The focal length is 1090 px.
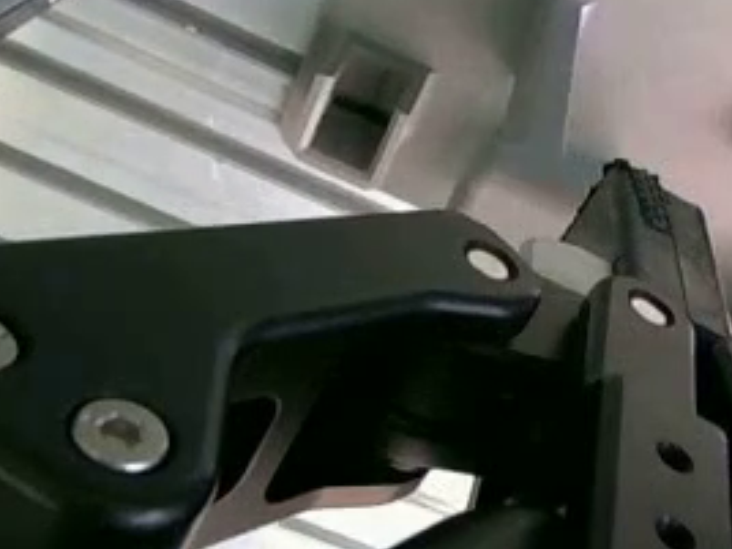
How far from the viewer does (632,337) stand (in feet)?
0.363

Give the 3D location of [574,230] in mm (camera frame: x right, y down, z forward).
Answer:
(31, -7, 160)

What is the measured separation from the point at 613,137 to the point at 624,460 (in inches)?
11.10

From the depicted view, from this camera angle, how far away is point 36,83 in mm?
398

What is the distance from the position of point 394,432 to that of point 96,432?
42 millimetres

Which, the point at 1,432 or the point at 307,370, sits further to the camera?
the point at 307,370

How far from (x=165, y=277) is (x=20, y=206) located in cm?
34.7

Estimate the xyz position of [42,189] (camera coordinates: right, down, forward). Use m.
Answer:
(-0.115, -0.030, 0.419)

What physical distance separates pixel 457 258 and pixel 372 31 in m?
0.254

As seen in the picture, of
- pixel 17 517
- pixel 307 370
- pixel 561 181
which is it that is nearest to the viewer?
pixel 17 517

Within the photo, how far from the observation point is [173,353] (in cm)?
8.8

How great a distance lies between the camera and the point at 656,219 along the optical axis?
151mm

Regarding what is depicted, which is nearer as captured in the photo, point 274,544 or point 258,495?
point 258,495

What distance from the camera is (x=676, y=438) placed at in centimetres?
9.6

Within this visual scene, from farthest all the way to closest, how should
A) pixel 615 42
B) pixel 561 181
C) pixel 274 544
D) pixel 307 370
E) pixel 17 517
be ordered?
1. pixel 274 544
2. pixel 615 42
3. pixel 561 181
4. pixel 307 370
5. pixel 17 517

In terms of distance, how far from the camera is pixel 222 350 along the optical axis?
9.0 cm

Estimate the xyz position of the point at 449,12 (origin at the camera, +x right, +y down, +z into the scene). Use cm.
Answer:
(2.7, -8.4, 34.9)

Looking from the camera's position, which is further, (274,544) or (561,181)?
(274,544)

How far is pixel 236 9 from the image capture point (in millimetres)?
370

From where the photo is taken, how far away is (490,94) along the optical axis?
1.178ft

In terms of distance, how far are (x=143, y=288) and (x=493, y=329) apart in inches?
1.44

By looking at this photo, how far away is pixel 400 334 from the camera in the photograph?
0.107 metres
